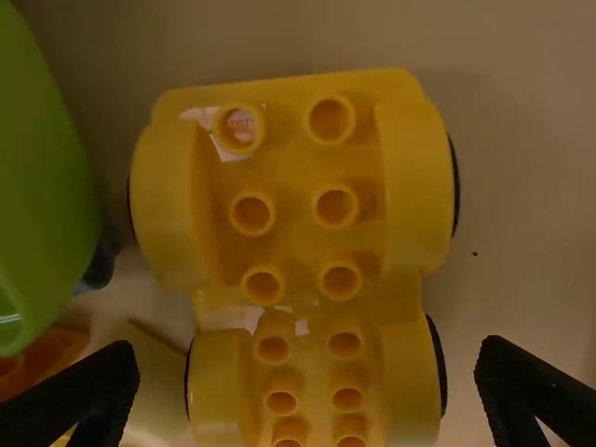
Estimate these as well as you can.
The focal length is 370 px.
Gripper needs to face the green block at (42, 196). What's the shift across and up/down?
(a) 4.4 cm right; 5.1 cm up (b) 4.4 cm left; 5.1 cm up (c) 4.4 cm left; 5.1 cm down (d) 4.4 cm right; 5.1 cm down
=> b
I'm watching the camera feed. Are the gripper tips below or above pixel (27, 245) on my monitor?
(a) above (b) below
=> b
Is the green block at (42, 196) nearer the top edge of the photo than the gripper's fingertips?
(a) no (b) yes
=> b
